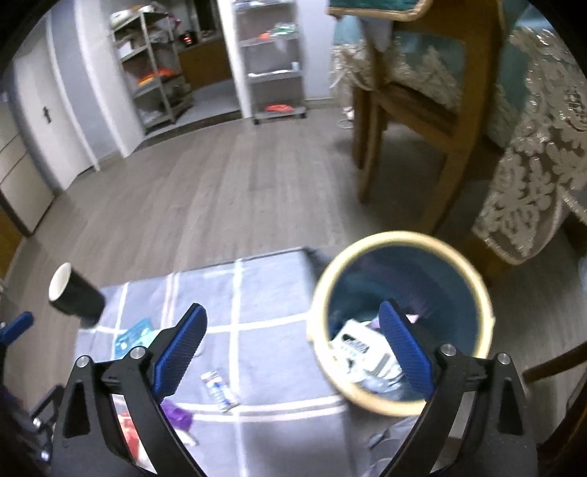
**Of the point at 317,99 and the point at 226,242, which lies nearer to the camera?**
It looks like the point at 226,242 is nearer.

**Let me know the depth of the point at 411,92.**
Looks like 374 millimeters.

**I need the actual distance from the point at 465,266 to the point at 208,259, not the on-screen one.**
662 millimeters

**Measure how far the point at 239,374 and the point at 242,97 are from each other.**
It comes to 1585 millimeters.

